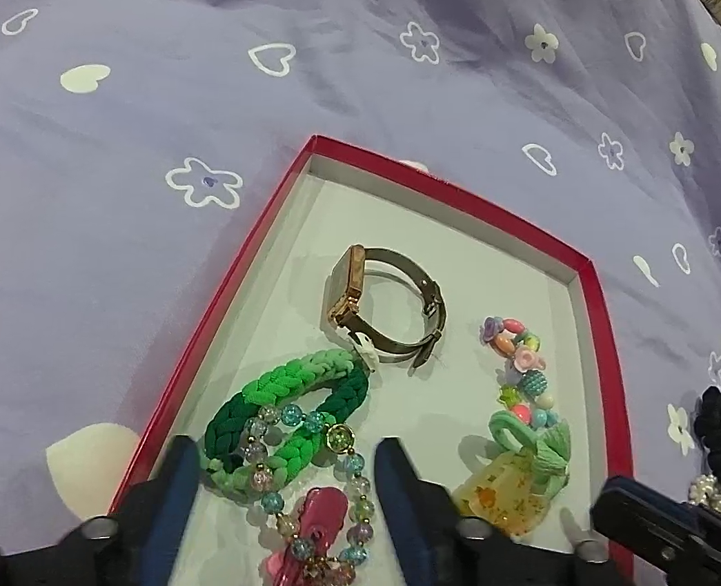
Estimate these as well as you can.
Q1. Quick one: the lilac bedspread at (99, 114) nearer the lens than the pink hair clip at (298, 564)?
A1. no

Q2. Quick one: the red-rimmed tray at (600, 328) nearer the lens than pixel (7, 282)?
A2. no

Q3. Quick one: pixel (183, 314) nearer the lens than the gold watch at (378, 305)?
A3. yes

